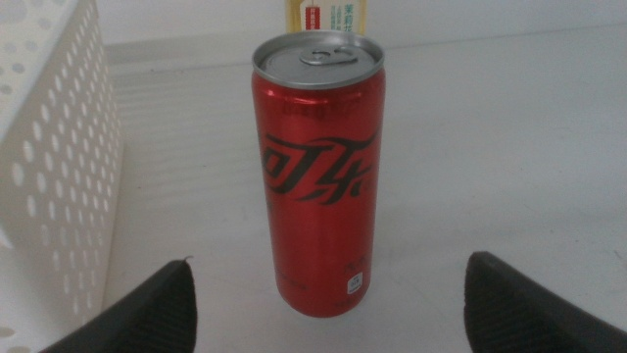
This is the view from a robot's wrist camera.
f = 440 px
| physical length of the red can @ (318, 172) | 15.1 cm |
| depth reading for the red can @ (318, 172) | 18.6 cm |
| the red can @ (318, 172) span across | 5.3 cm |
